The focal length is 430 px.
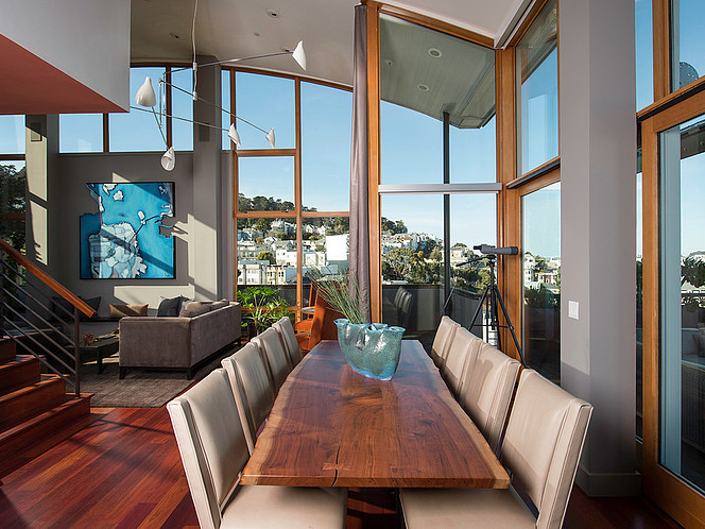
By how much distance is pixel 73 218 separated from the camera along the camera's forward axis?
7777mm

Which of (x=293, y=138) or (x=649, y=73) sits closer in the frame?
(x=649, y=73)

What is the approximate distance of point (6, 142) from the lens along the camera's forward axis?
772 cm

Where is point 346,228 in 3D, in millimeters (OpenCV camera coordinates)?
(-98, -607, 7430)

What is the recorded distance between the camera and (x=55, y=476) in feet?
8.77

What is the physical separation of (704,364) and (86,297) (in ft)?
27.8

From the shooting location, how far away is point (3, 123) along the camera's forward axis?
765cm

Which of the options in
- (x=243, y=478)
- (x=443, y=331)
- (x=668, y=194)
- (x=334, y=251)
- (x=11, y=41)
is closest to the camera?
(x=243, y=478)

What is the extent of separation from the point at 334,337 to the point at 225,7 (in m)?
4.44

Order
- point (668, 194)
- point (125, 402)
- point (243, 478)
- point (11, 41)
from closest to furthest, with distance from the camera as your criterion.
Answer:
point (243, 478) < point (11, 41) < point (668, 194) < point (125, 402)

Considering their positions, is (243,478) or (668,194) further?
(668,194)

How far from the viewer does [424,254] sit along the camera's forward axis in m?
4.34

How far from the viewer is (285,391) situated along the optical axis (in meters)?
2.08

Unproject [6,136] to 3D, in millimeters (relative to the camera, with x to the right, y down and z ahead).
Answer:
(-6110, -2262, 7715)

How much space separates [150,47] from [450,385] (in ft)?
23.8

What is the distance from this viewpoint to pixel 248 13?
5.69m

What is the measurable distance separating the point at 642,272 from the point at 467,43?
2.96 metres

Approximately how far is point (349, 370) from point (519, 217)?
2.33 meters

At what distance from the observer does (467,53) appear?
4289 mm

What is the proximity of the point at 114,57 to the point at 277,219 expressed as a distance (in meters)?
5.06

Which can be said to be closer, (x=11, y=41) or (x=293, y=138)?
(x=11, y=41)

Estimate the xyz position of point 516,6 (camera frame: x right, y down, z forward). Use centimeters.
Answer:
(136, -213, 359)

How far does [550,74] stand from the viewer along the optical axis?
3.28m
